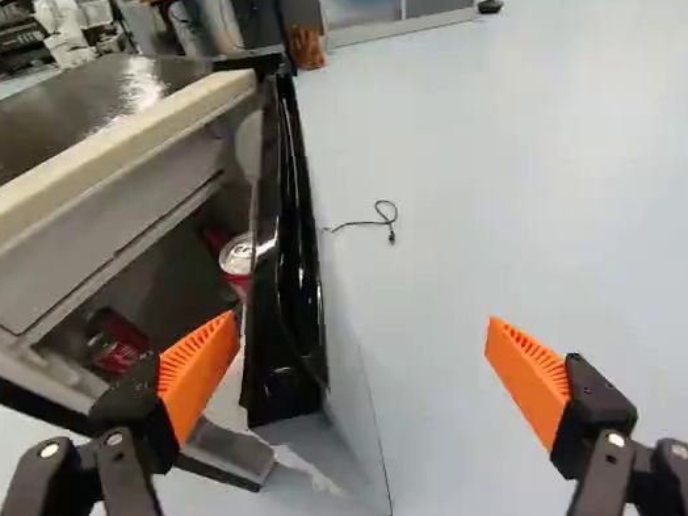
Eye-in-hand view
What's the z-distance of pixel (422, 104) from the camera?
2184 mm
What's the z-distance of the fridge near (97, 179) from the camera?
313 mm
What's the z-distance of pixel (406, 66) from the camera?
2749 mm
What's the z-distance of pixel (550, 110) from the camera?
1886 mm
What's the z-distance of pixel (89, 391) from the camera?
392 mm
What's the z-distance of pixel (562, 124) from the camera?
1763 mm
